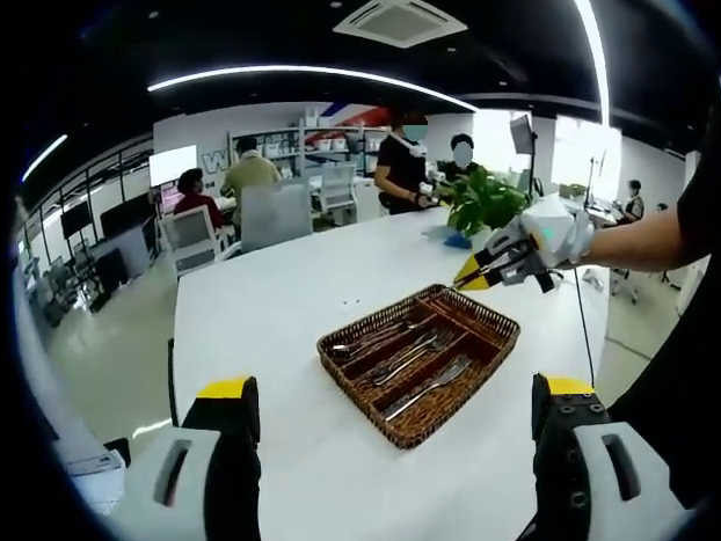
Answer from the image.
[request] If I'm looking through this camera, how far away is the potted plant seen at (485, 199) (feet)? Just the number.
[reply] 2.4
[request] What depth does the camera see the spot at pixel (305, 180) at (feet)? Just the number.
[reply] 4.7
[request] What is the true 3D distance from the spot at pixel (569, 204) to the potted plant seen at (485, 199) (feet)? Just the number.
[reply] 10.2
